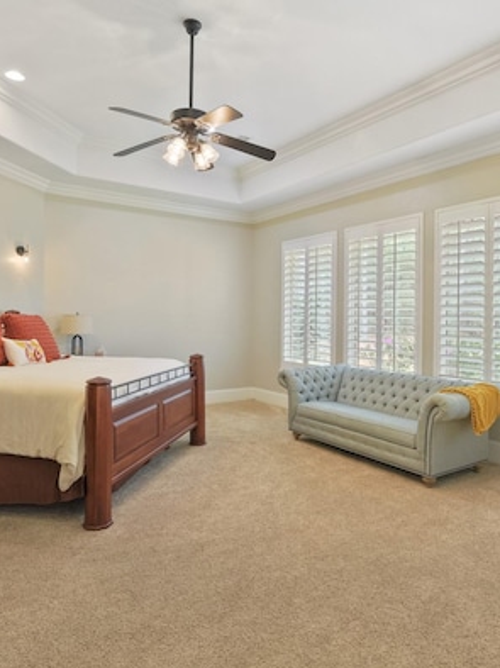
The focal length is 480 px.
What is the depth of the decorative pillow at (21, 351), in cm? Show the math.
Endpoints: (3, 351), (44, 351)
Real size ≈ 36.1 cm
Size in pixels = 44 − 3 = 41 px
Depth = focal length × real size ÷ size in pixels = 480 × 36.1 ÷ 41 = 422.6 cm
